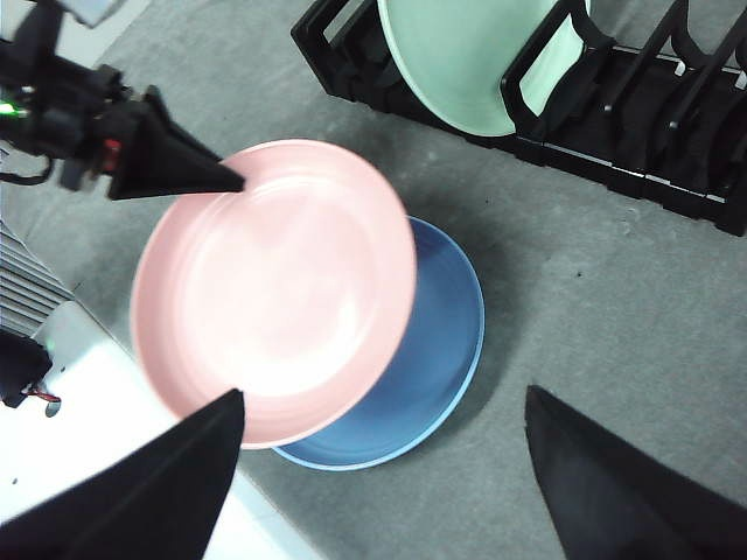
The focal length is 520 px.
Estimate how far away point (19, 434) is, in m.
0.499
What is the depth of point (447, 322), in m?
0.375
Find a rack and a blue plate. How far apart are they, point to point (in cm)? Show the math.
Rack: pixel (655, 153), depth ≈ 35.9 cm
Blue plate: pixel (437, 351), depth ≈ 36.9 cm
Gap across the image ≈ 20.0 cm
Depth gap = 36.9 - 35.9 = 1.0 cm
Distance = sqrt(gap across the image^2 + depth gap^2) = sqrt(20.0^2 + 1.0^2) = 20.0 cm
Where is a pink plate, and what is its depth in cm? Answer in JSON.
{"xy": [280, 286], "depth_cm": 36.0}
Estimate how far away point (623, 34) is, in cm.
44.3
